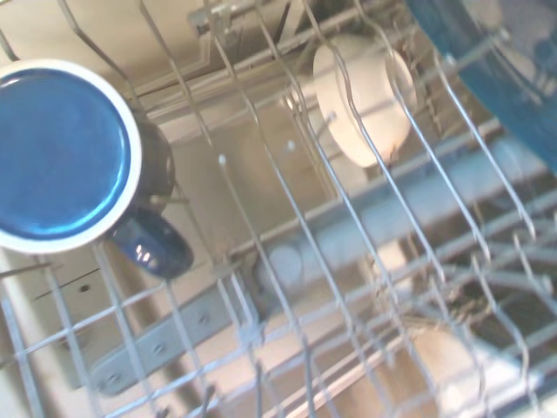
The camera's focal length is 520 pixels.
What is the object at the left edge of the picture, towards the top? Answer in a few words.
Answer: An upside-down blue mug
Point column 240, row 376 or the handle near column 150, row 246, which one's closer?
Answer: The handle near column 150, row 246
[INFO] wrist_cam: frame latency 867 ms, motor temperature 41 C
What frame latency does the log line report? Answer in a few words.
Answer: 867 ms
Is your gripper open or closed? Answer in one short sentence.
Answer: I can't tell, because my gripper isn't visible in the photo.
Depth of point column 238, row 240 from the viewer? I need it in meters. Roughly is fine.
Answer: 0.63 meters
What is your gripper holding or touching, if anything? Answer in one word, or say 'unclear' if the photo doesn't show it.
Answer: unclear
